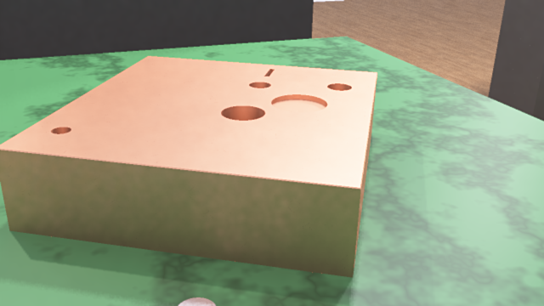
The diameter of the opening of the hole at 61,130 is 1.1 cm.
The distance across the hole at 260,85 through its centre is 1.6 cm.
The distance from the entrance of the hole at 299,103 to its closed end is 0.3 cm.
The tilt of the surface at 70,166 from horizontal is 90°.
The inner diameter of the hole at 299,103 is 3.8 cm.
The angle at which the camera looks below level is 24°.
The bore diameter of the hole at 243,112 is 2.8 cm.
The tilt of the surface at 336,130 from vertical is 90°.
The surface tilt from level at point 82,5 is 90°.
